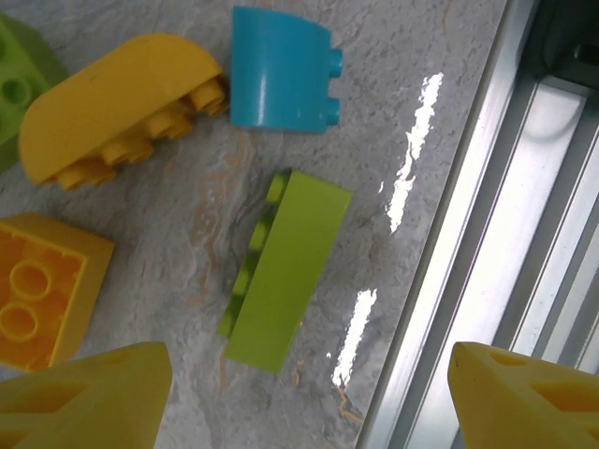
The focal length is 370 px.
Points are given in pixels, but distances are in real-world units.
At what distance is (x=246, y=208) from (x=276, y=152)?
2.4 cm

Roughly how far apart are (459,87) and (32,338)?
176mm

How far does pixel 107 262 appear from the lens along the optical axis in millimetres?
135

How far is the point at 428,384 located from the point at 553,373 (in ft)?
0.313

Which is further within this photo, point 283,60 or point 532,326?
point 532,326

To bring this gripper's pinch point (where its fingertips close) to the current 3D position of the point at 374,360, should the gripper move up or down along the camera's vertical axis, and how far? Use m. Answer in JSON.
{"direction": "down", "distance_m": 0.022}

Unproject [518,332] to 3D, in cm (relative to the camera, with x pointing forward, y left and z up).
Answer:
(15.4, -9.1, -4.6)

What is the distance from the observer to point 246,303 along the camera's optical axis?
0.374ft

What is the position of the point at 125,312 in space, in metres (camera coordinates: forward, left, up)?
(0.146, 0.071, -0.035)

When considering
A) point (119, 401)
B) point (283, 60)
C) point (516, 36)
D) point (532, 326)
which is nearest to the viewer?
point (119, 401)

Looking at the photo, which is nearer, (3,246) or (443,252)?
(3,246)

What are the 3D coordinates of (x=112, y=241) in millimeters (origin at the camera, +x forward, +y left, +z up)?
(139, 73, -6)

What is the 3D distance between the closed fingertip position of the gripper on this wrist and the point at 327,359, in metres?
0.065

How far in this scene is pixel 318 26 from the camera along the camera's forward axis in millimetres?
108

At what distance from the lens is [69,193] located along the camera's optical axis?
0.136 m

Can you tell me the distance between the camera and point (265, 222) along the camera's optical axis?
0.380ft

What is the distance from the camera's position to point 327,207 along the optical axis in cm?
10.9

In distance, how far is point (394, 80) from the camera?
0.436ft

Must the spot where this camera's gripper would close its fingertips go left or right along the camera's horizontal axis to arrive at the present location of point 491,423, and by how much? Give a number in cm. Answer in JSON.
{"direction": "right", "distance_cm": 3.6}

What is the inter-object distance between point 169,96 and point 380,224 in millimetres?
86

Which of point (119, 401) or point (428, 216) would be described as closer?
point (119, 401)

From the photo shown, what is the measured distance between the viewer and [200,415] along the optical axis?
156mm

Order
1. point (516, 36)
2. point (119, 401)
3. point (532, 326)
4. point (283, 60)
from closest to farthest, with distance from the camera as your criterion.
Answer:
point (119, 401)
point (283, 60)
point (516, 36)
point (532, 326)

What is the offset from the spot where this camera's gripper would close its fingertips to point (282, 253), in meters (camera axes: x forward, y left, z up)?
(0.018, 0.008, 0.027)

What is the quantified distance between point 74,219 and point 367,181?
11.2 cm

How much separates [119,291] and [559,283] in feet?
0.587

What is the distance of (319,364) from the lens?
0.154 m
